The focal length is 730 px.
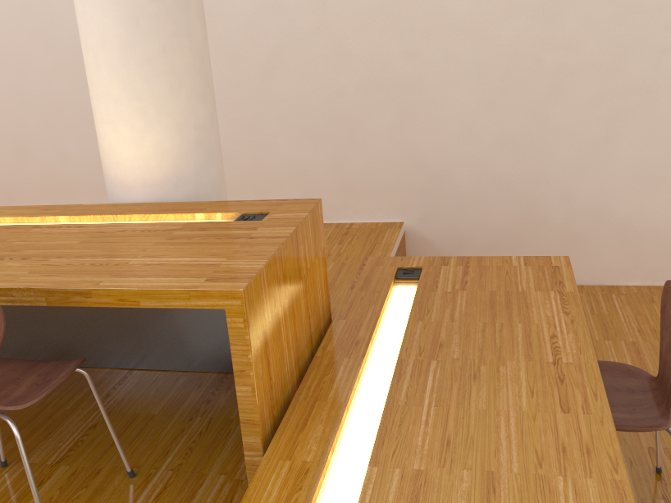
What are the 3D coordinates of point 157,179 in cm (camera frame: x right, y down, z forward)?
(-59, -24, 241)

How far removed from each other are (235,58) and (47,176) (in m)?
1.47

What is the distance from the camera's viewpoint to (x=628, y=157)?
374cm

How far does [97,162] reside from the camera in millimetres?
4373

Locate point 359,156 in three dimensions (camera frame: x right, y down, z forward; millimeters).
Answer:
(133, -528, 4025)

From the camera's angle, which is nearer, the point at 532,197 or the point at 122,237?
the point at 122,237

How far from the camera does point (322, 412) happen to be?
1.79m

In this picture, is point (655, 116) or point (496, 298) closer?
point (496, 298)

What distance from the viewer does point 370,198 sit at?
4093mm

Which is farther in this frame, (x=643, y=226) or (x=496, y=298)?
(x=643, y=226)

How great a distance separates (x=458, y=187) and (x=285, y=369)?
2.33 m

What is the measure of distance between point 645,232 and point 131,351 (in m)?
2.70

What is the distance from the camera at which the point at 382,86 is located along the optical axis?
387cm

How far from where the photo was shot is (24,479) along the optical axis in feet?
6.58

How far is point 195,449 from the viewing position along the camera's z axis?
2.09 meters

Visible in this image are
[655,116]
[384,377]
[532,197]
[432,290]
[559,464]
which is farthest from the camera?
[532,197]

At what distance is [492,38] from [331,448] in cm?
266

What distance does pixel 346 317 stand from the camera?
7.62 feet

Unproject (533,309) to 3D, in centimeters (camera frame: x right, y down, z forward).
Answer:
(61, 18, 228)

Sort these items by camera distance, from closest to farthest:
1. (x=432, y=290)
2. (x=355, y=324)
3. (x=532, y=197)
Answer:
(x=355, y=324) → (x=432, y=290) → (x=532, y=197)

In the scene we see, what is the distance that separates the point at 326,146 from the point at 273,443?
2.58 m

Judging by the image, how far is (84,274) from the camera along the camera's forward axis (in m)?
1.75

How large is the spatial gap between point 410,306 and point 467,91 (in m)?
1.76
